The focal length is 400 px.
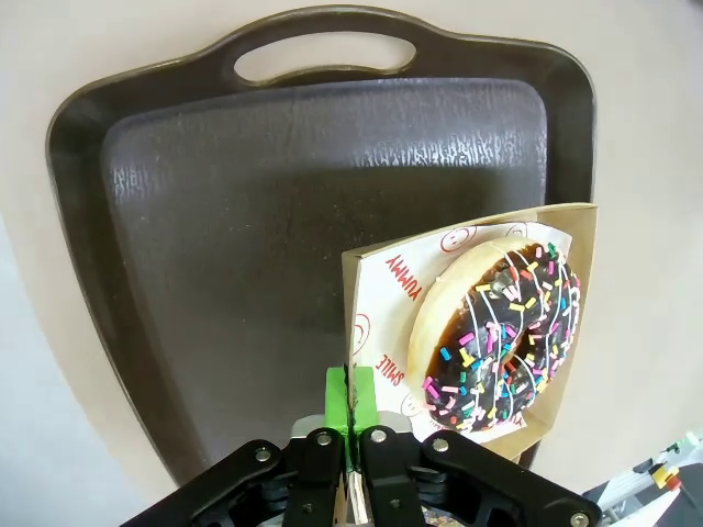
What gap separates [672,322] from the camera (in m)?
0.293

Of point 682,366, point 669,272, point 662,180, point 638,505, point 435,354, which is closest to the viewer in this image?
point 435,354

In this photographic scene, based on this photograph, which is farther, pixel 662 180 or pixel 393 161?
pixel 662 180

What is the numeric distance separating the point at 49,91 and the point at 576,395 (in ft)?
1.479

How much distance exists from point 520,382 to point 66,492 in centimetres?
42.3

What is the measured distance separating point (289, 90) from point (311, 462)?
163mm

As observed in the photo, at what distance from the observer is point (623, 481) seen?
0.708 meters

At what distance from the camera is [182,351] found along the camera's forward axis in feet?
0.755

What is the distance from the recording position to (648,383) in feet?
1.064

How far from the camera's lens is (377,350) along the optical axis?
0.497 ft

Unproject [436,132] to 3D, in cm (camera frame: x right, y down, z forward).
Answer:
(4.6, -7.2, 19.8)

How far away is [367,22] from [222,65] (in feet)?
0.220

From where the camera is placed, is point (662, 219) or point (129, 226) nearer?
point (129, 226)

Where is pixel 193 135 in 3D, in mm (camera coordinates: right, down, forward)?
(-79, -67, 182)

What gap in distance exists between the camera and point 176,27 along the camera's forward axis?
162 mm

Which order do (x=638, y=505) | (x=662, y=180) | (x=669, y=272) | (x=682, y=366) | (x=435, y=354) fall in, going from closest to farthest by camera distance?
(x=435, y=354) → (x=662, y=180) → (x=669, y=272) → (x=682, y=366) → (x=638, y=505)

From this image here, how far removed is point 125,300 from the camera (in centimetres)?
20.9

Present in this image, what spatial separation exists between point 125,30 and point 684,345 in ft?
1.789

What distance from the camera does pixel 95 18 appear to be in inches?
5.89

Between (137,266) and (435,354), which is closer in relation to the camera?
(435,354)

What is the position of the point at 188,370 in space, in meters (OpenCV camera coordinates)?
(-0.104, 0.066, 0.236)

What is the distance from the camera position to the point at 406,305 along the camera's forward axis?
0.151 meters

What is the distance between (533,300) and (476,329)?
3.0 cm
